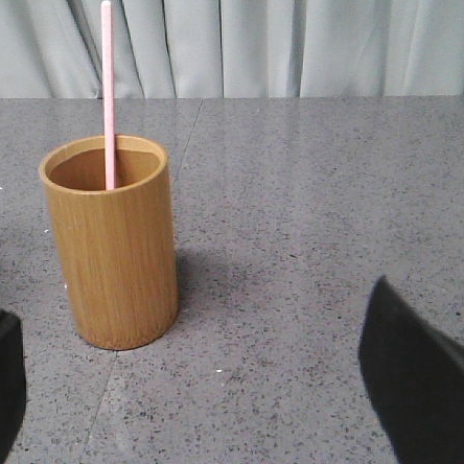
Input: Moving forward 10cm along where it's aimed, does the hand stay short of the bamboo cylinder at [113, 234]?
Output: Yes
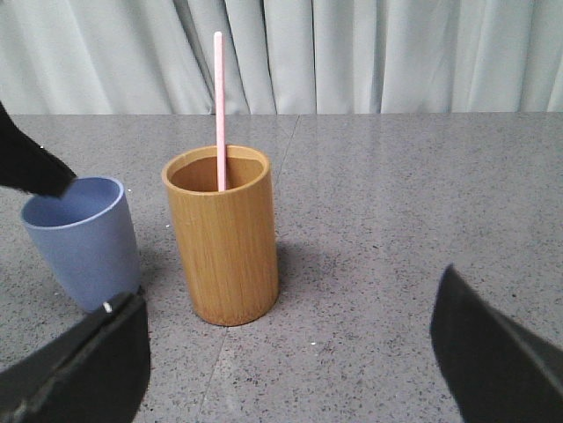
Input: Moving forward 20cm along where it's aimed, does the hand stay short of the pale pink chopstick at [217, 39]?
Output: Yes
